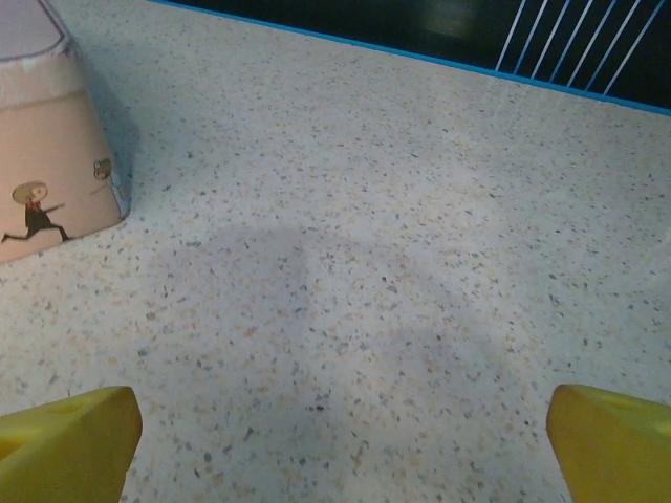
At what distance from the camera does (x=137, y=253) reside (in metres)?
0.198

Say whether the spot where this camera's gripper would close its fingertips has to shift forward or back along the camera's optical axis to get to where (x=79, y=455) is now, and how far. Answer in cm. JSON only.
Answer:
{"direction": "back", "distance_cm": 1.9}

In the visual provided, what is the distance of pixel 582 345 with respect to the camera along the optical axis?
0.192 m

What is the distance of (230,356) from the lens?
0.168 meters

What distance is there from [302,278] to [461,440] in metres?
0.098

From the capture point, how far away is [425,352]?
0.180 m

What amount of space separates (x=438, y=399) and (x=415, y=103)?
24.6 cm

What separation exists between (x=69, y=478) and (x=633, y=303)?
9.80 inches

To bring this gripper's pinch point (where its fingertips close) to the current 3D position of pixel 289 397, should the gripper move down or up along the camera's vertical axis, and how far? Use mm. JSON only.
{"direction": "down", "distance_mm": 21}

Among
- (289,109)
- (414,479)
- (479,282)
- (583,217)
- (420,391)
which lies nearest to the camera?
(414,479)

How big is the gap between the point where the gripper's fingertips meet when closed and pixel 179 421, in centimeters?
8.6

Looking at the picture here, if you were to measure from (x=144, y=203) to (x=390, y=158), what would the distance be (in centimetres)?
15.4

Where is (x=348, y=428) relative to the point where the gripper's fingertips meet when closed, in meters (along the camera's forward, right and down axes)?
(0.062, 0.003, 0.031)

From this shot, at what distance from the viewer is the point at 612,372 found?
18.4 centimetres

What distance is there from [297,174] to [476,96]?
19.7 cm

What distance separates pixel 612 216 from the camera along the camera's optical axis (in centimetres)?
26.2

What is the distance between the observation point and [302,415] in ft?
0.512

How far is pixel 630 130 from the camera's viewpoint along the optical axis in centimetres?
34.5

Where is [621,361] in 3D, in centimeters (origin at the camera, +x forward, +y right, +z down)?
(18.9, 13.2, 4.9)

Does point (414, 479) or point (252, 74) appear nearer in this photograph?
point (414, 479)

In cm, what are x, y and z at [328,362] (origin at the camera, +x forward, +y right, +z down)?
(17.2, -0.3, 4.5)

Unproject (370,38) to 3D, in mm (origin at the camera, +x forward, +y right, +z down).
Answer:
(433, 36, -231)

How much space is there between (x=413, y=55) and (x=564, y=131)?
17.5 centimetres

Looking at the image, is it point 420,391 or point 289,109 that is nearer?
point 420,391

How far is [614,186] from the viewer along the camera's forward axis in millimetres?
285

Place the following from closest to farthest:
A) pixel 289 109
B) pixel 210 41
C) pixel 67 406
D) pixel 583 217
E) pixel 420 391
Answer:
pixel 67 406 → pixel 420 391 → pixel 583 217 → pixel 289 109 → pixel 210 41

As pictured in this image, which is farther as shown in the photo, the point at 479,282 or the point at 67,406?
the point at 479,282
